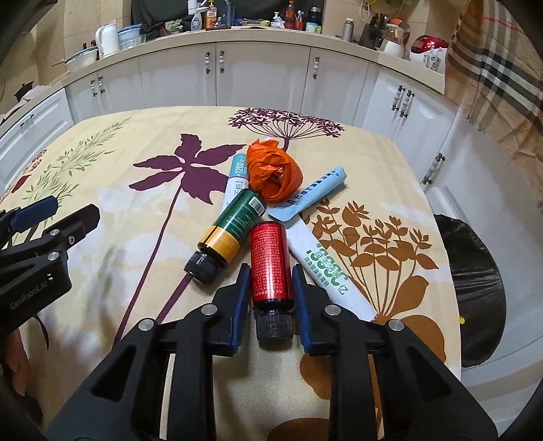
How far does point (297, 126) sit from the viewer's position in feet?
0.905

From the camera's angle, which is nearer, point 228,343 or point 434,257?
point 228,343

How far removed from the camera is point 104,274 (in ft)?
0.379

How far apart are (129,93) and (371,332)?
1.355 metres

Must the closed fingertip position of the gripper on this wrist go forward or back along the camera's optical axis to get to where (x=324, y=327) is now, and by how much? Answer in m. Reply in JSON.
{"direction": "back", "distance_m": 0.057}

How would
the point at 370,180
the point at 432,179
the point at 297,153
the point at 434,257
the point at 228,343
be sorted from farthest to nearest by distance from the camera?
the point at 432,179 → the point at 297,153 → the point at 370,180 → the point at 434,257 → the point at 228,343

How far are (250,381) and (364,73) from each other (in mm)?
1146

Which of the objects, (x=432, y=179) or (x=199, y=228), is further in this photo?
(x=432, y=179)

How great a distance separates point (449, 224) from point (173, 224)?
17.23 inches

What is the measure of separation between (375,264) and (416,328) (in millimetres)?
61

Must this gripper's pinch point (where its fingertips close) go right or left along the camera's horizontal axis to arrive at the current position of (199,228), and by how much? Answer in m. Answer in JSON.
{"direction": "left", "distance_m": 0.056}

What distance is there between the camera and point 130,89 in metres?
0.796

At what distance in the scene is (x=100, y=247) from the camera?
0.129m

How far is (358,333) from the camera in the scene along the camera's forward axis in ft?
0.209

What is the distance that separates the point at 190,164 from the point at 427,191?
0.657 m

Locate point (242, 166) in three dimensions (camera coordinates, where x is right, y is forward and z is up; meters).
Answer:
(-0.027, 0.182, 0.046)

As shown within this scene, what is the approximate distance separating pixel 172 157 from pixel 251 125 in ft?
0.384

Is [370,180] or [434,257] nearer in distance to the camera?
[434,257]

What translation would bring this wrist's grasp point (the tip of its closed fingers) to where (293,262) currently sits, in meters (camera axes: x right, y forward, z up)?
(0.013, 0.009, 0.007)

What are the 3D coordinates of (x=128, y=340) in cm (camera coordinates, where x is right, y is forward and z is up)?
(-5.3, 5.3, -4.5)

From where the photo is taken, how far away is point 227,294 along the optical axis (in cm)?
9.1

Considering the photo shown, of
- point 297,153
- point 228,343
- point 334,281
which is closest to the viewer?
point 228,343

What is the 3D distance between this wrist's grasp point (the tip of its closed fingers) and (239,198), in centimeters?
5.6

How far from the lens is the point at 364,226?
163 millimetres

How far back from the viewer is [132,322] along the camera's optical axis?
0.099 m

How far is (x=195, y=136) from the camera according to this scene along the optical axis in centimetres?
24.4

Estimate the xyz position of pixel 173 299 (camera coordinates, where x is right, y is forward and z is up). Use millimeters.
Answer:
(-63, 115, -51)
